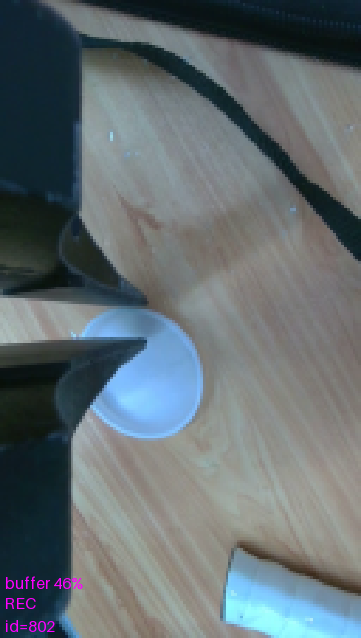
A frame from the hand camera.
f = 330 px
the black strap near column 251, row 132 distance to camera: 4.7in
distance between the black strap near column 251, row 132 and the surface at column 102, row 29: 2.9in
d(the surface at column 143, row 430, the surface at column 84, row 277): 4.3in
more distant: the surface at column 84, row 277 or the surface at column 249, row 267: the surface at column 249, row 267
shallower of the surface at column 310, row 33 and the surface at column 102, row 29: the surface at column 310, row 33
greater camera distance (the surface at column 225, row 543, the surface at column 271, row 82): the surface at column 225, row 543
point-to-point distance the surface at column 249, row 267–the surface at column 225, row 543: 5.7in
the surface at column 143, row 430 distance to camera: 6.6in
